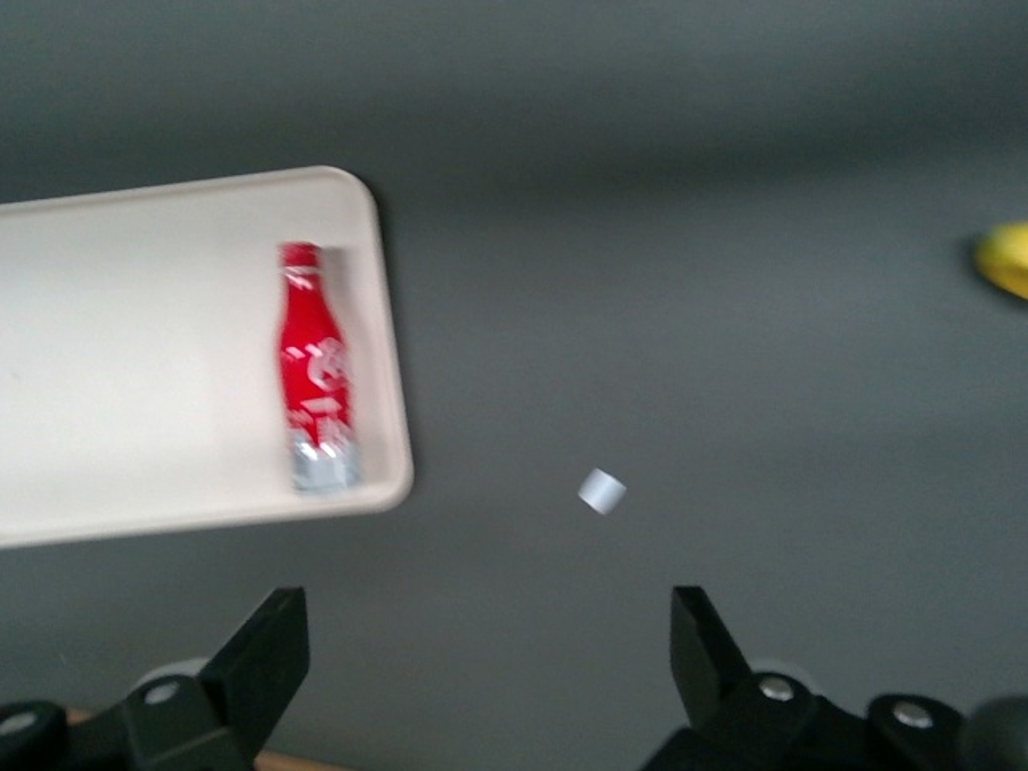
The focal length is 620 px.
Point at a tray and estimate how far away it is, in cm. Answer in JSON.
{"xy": [145, 424], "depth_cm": 49.6}
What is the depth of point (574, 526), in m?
0.51
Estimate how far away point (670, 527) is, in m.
0.51
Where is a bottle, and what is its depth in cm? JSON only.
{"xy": [312, 344], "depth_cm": 45.2}
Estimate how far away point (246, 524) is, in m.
0.51
